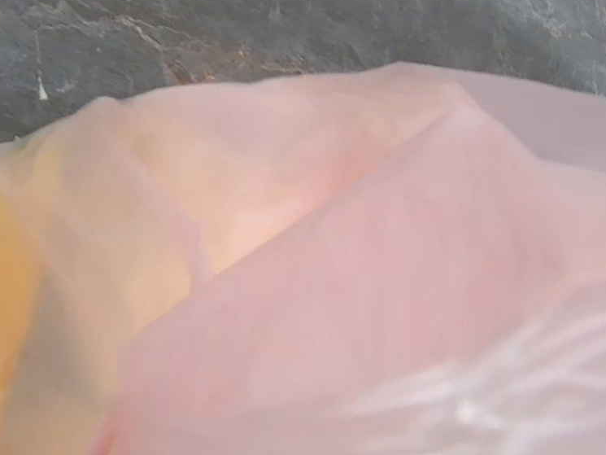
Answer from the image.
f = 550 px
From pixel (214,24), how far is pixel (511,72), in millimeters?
~172mm
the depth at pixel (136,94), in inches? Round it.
~7in
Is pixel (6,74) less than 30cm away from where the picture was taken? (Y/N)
Y
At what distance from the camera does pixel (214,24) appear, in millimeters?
~201mm
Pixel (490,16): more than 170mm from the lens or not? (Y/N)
Y
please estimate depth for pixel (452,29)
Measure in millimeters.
~285mm
